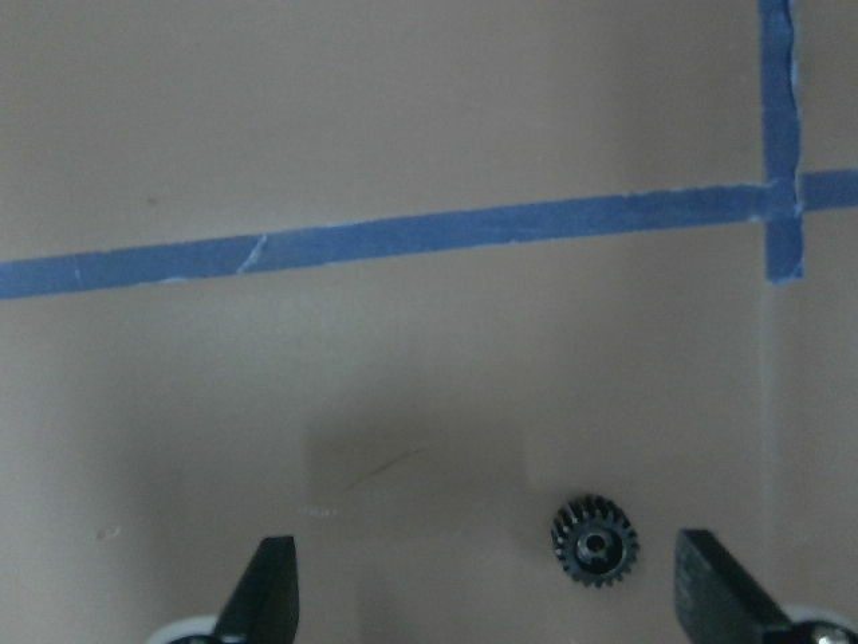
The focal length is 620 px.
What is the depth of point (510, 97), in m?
0.159
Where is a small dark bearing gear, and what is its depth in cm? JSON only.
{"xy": [594, 537], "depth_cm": 16.9}
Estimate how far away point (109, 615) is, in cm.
17.8
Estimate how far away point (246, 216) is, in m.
0.163
